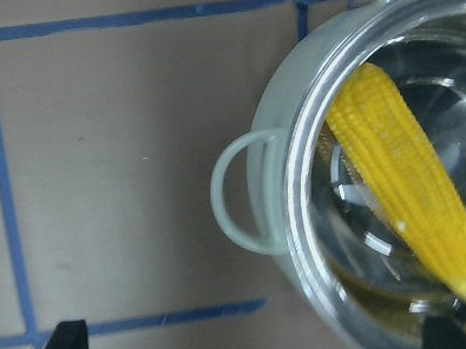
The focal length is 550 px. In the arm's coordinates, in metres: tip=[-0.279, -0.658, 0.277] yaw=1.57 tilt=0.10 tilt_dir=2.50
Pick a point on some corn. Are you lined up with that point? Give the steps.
Corn: pixel (374, 126)
Where the gripper would land: (206, 198)
Gap right in the picture ≈ 0.099 m
Gap up in the picture ≈ 0.055 m
Picture right, in the arm's axes = (cos(yaw), sin(yaw)) = (cos(1.57), sin(1.57)) = (0.001, 1.000)
Picture up, in the arm's axes = (-sin(yaw), cos(yaw)) = (-1.000, 0.001)
Move = gap right × picture right + gap up × picture up = 0.099 × (0.001, 1.000) + 0.055 × (-1.000, 0.001) = (-0.055, 0.099) m
Goal = tip + move = (-0.279, -0.658) + (-0.055, 0.099) = (-0.334, -0.559) m
Length of the move = √((-0.055)² + 0.099²) = 0.113 m
Lined up (within 0.02 m)? 0.113 ≥ 0.02, so no
